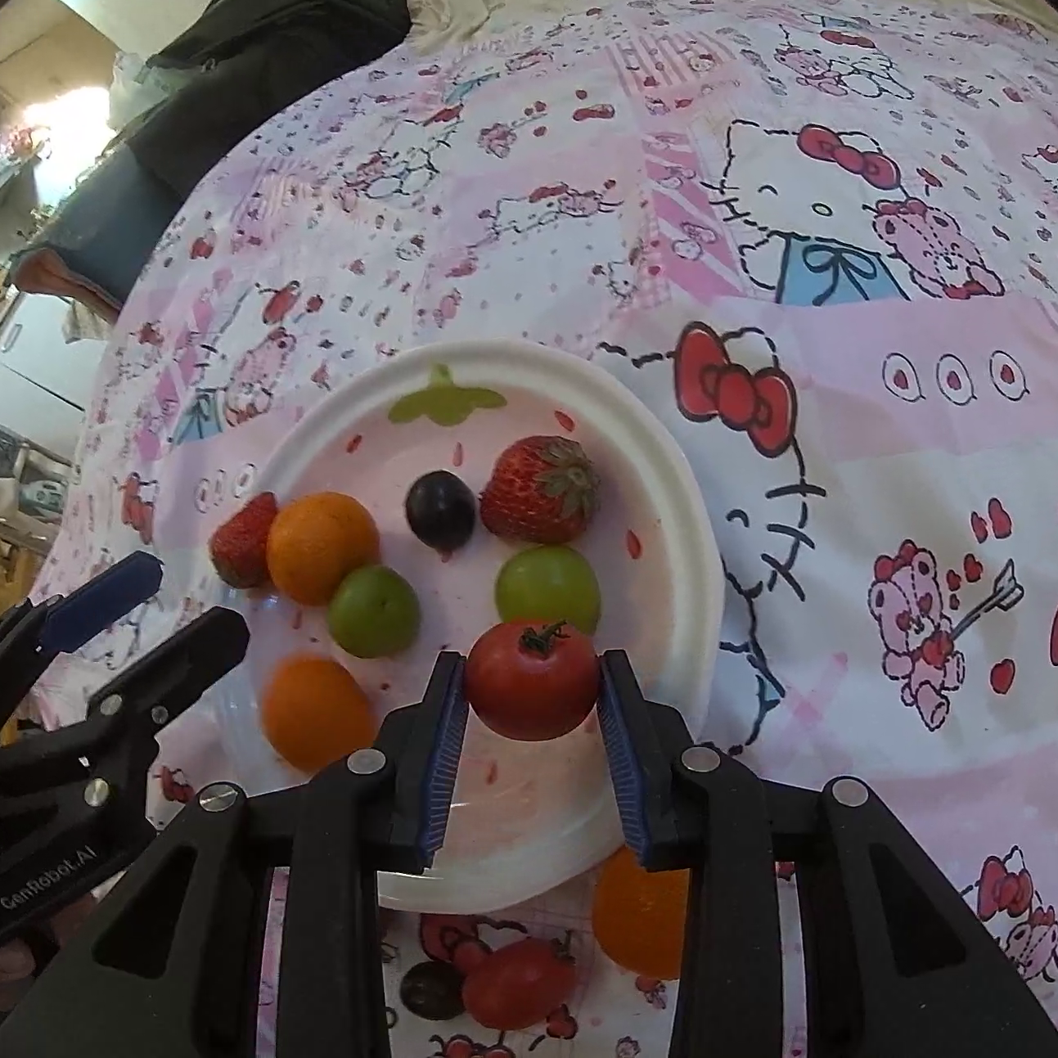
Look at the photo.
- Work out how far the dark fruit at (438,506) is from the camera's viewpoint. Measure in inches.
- Approx. 6.9 in
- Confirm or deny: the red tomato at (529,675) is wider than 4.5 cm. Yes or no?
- No
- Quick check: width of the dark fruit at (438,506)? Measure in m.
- Approx. 0.028 m
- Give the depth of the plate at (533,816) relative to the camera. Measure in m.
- Approx. 0.134 m
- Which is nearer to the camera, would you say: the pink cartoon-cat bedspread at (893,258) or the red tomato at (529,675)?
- The red tomato
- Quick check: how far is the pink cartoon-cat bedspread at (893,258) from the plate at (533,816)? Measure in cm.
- Approx. 22.9 cm
